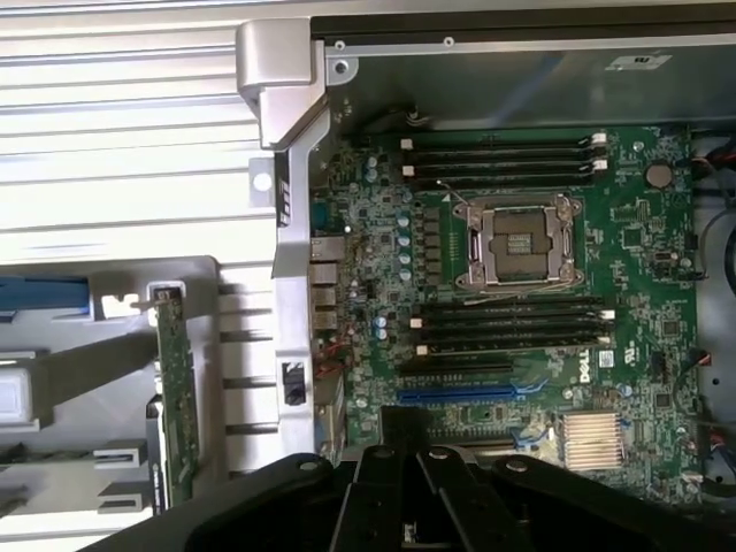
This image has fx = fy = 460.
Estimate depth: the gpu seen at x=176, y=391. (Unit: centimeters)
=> 31.7 centimeters
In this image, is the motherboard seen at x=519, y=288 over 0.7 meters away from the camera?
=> no
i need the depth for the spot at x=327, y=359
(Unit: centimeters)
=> 33.6 centimeters
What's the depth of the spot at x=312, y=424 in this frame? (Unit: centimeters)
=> 20.8 centimeters
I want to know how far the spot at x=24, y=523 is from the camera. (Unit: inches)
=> 14.9 inches
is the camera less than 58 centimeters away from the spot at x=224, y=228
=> yes
